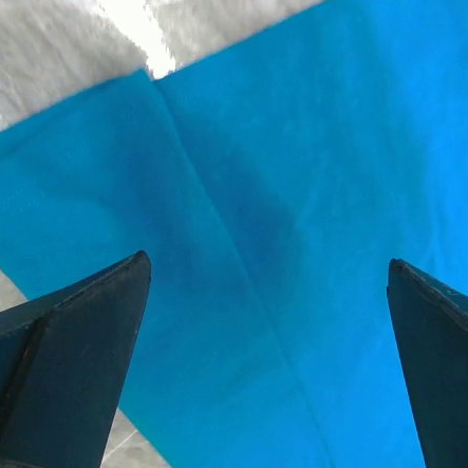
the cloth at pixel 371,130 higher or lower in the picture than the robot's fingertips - higher
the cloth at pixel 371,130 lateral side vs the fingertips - right
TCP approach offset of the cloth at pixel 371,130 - 115 millimeters
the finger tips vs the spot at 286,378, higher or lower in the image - higher
